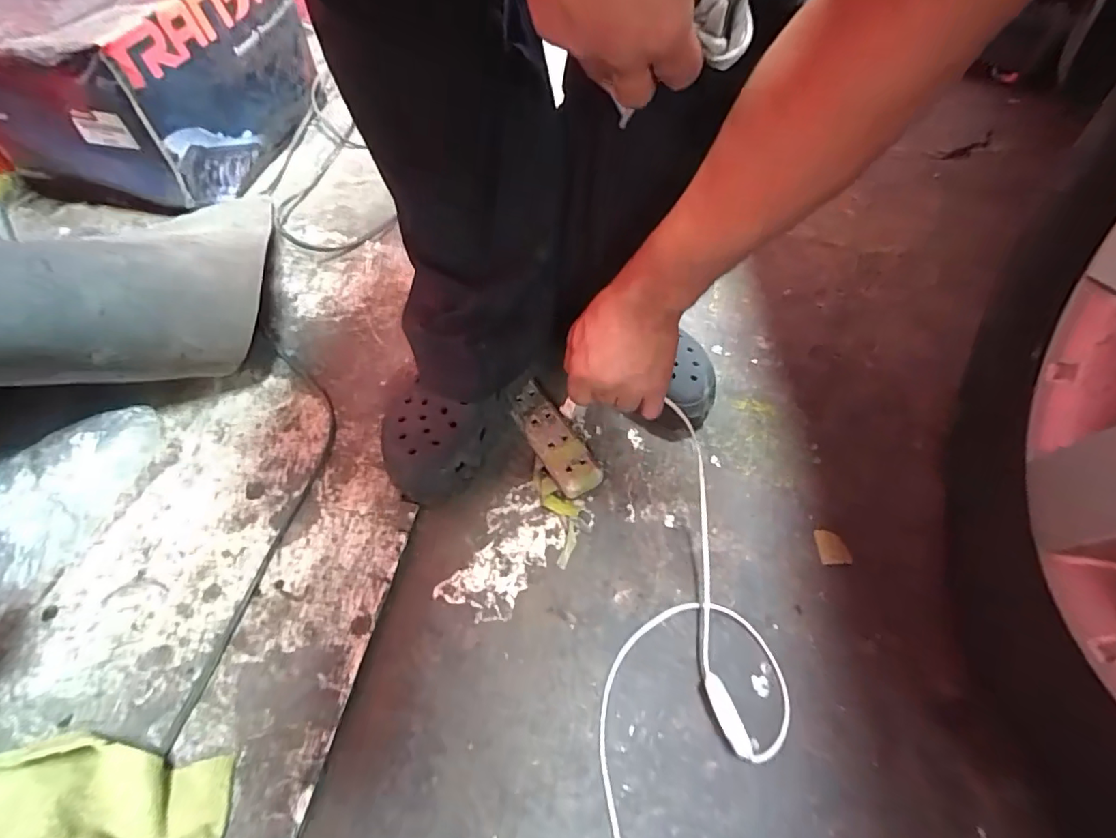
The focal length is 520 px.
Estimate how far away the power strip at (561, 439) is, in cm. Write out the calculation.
Edge pixels: (518, 392), (590, 491)
Real span ~ 13.1 cm
Apparent span = sqrt((590 - 518)**2 + (491 - 392)**2) = 122 px
Depth = focal length * real span / apparent span = 520 * 13.1 / 122 = 55.8 cm
